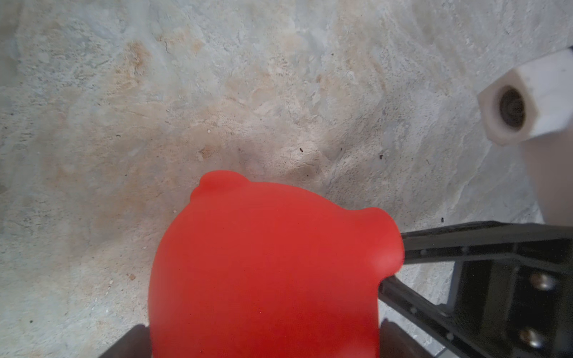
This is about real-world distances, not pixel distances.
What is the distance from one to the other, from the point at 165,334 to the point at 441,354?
0.895 ft

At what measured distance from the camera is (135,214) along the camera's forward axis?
0.133 metres

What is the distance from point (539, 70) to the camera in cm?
9.9

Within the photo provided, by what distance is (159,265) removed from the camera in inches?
3.07

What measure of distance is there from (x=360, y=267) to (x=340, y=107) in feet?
0.404

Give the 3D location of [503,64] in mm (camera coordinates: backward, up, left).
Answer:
(-234, 92, -187)

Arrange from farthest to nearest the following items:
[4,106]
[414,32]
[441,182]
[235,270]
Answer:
1. [441,182]
2. [414,32]
3. [4,106]
4. [235,270]

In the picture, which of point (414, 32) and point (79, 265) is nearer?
point (79, 265)

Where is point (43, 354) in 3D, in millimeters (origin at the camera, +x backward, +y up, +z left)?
(-119, -94, 138)

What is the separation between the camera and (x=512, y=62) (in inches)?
9.36

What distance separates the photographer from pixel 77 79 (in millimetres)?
120

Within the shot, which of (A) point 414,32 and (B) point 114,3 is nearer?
(B) point 114,3

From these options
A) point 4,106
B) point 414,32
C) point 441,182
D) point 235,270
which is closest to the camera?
point 235,270

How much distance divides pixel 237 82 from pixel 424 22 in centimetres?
15.3

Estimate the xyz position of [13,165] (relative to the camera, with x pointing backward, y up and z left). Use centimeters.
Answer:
(-11.1, 0.7, 14.1)

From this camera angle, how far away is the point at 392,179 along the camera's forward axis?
0.654ft

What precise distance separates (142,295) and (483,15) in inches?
12.79

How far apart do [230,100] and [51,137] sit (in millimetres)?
97

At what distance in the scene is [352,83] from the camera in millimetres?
180

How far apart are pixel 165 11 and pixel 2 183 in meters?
0.120

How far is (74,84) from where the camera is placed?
11.9 centimetres

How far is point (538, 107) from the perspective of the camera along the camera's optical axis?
0.325 feet

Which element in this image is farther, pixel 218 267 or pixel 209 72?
pixel 209 72
